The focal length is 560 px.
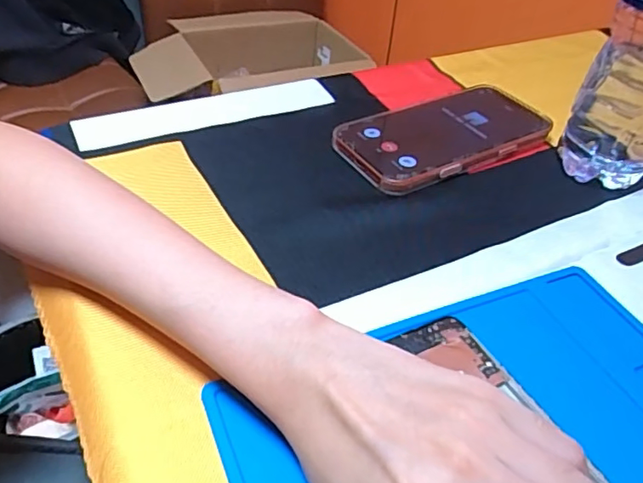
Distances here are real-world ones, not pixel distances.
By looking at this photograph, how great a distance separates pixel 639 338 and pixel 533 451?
5.78 inches

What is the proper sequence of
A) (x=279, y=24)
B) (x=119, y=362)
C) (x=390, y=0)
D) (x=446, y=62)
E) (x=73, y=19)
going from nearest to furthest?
(x=119, y=362) < (x=446, y=62) < (x=279, y=24) < (x=73, y=19) < (x=390, y=0)

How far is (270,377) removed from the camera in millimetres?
223

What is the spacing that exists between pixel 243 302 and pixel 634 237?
26.5 centimetres

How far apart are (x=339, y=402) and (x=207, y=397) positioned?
0.248ft

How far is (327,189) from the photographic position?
38.2cm

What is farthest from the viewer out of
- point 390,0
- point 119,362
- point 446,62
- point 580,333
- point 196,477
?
point 390,0

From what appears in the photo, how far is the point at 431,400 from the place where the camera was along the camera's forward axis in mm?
200

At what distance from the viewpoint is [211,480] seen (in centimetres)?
22.9

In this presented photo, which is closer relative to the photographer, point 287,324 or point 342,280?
point 287,324

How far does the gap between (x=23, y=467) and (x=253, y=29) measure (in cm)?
88.1

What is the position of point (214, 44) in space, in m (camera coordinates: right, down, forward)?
(-0.203, -0.374, 1.069)

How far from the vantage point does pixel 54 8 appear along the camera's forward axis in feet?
3.81

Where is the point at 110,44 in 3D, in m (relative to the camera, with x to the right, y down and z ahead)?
(-0.449, -0.420, 1.201)

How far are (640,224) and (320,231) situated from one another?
214 millimetres

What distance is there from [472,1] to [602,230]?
4.835 feet

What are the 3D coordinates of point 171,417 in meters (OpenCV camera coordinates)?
(-0.066, 0.077, 0.248)

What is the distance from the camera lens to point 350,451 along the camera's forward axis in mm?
195

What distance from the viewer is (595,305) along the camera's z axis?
311mm

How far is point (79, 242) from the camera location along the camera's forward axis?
0.27 m

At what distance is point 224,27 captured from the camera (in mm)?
1071

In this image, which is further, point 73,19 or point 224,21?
point 73,19

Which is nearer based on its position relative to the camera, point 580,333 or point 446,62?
point 580,333
